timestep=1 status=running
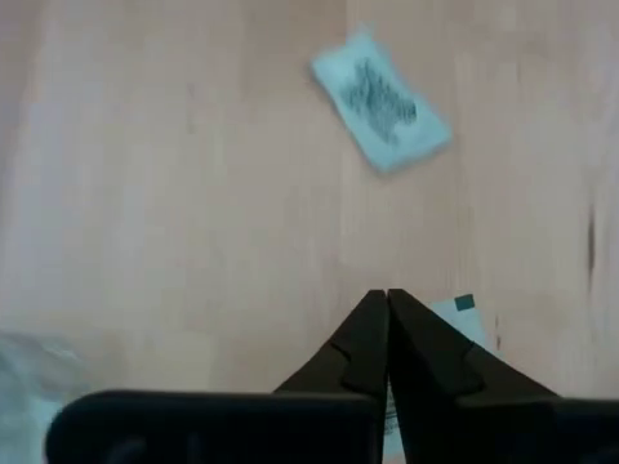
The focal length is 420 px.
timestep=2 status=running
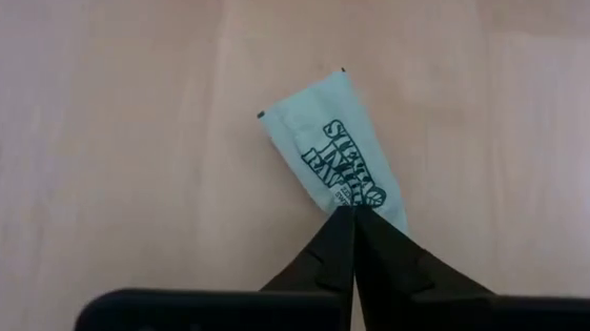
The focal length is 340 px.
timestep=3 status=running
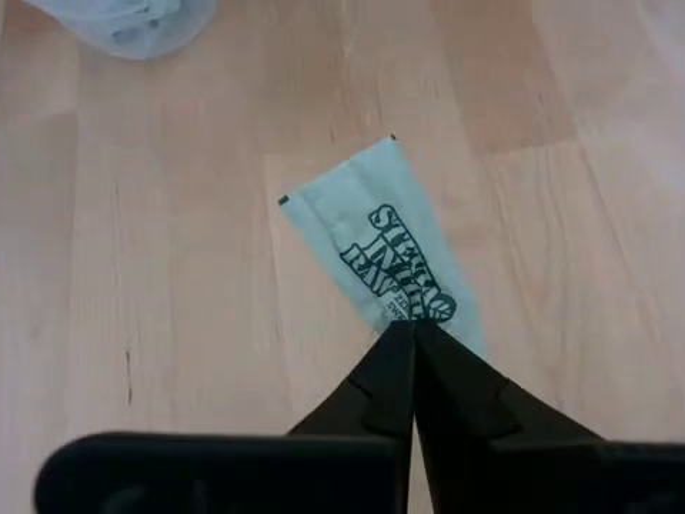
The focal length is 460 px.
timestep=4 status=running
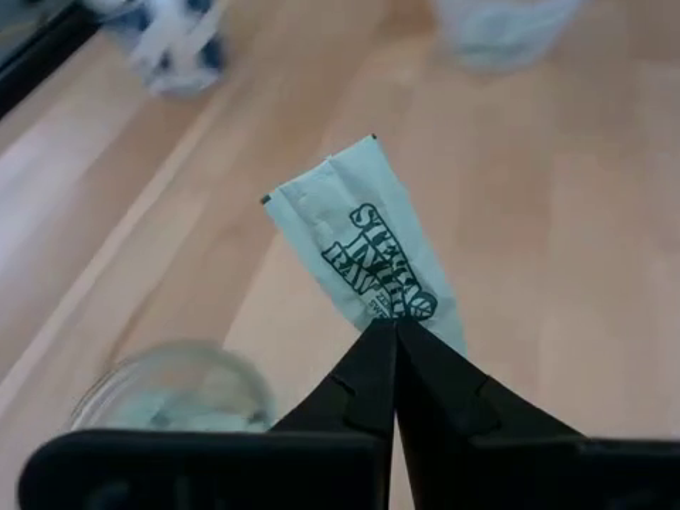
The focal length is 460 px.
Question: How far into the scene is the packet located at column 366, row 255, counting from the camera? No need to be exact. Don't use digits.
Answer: Four inches

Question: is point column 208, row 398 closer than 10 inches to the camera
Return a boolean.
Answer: True

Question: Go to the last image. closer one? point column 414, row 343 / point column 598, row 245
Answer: Point column 414, row 343

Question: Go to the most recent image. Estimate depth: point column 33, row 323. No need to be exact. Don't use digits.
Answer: Nine inches

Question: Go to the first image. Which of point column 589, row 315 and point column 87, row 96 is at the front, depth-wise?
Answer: Point column 589, row 315

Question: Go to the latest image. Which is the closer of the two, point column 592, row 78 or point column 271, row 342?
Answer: Point column 271, row 342

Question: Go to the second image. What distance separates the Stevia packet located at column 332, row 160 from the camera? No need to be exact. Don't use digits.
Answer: Four inches

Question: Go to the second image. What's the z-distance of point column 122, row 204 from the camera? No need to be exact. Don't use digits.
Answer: Four inches

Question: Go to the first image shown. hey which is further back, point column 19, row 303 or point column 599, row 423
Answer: Point column 19, row 303

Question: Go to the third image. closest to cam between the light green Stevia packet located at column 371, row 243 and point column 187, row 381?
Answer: The light green Stevia packet located at column 371, row 243

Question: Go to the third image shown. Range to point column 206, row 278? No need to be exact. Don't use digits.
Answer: Eight inches

